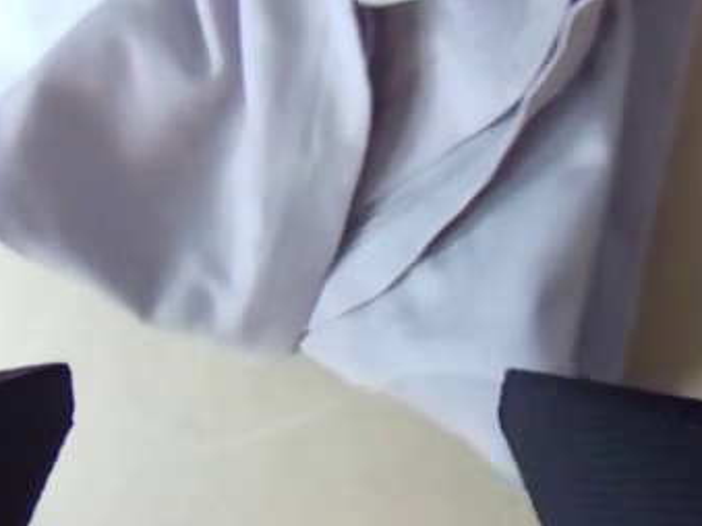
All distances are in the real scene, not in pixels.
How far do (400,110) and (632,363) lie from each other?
0.273 feet

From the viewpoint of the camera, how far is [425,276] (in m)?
0.164

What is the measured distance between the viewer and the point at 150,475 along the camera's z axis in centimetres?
25.6

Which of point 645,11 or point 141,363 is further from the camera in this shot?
point 141,363

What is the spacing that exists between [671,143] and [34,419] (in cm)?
14.5

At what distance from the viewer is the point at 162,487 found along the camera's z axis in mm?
253

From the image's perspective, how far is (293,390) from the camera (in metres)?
0.218

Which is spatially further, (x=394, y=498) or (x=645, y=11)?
(x=394, y=498)

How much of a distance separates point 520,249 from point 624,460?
0.075 meters

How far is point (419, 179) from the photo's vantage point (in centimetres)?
16.0

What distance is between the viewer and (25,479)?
0.088 m

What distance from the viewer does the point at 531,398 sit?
0.357ft

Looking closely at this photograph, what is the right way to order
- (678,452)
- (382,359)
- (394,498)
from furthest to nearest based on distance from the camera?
(394,498), (382,359), (678,452)

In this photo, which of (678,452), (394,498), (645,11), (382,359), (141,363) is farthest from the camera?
(141,363)

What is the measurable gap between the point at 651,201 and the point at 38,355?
25.2cm

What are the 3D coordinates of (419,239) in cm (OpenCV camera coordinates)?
(1.5, -0.5, 15.9)

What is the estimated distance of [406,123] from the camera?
0.520 feet

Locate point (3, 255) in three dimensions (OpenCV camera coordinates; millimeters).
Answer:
(-159, -1, 299)

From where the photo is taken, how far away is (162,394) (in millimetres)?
248

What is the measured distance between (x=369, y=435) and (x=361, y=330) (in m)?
0.045

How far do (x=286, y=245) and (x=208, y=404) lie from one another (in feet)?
0.294

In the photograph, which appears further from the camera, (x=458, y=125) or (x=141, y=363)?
(x=141, y=363)

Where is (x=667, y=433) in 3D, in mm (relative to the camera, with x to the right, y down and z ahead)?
(35, 19, 71)
